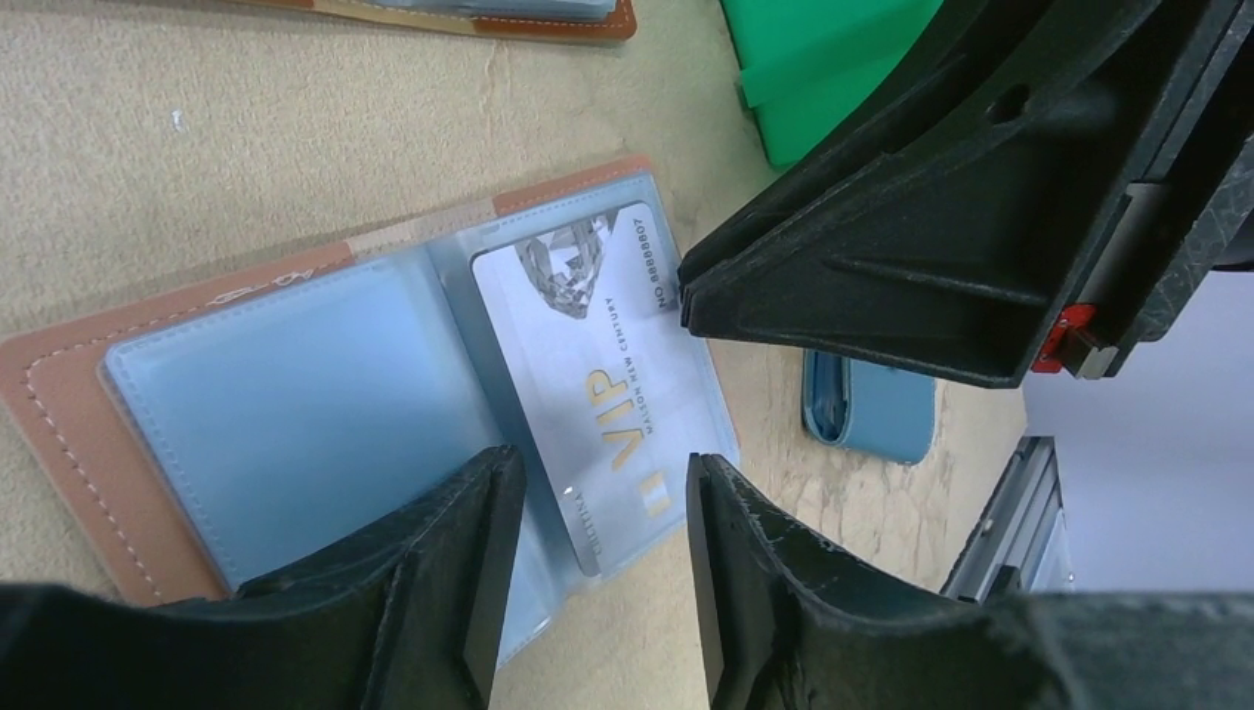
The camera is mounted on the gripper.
Seen from the camera, the white VIP card lies at a depth of 17 centimeters.
Lengthwise, the white VIP card comes in at around 9 centimeters.
